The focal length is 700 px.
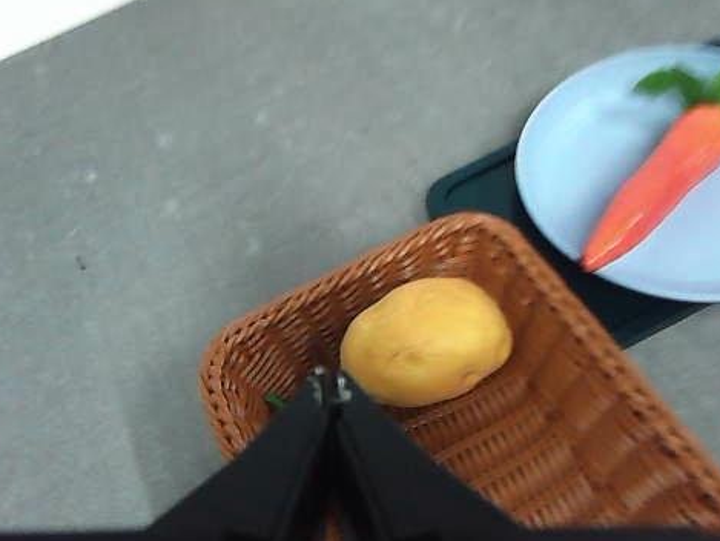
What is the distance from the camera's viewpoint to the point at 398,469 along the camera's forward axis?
9.3cm

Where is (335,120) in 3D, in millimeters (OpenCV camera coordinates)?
(-20, -120, 556)

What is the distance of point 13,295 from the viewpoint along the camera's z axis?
0.508 m

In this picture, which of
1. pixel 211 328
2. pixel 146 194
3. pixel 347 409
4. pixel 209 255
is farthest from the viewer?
pixel 146 194

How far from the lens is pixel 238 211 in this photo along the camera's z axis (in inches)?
20.46

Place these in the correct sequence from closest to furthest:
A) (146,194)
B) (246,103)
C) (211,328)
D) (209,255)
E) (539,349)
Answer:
(539,349) < (211,328) < (209,255) < (146,194) < (246,103)

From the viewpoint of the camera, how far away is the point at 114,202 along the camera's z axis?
54.4 centimetres

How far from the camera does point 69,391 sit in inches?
17.99

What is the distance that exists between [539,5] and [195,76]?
301 mm

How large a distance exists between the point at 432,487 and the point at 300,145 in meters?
0.479

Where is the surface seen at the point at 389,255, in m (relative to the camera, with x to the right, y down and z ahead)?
(0.017, -0.008, 0.399)

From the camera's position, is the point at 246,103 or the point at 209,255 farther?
the point at 246,103

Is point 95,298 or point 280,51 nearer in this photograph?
point 95,298

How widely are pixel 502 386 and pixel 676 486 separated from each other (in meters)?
0.103

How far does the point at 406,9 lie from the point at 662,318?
35.1cm

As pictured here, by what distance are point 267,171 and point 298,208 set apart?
47 millimetres

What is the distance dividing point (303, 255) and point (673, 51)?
29.9cm

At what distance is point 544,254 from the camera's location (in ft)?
1.507

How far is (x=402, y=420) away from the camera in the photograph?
0.399 metres

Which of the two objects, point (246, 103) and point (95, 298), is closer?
point (95, 298)

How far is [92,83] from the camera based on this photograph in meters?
0.626

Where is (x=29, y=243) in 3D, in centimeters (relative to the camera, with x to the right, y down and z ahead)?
(-25.6, -2.1, 53.3)

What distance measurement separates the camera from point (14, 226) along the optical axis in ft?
1.789
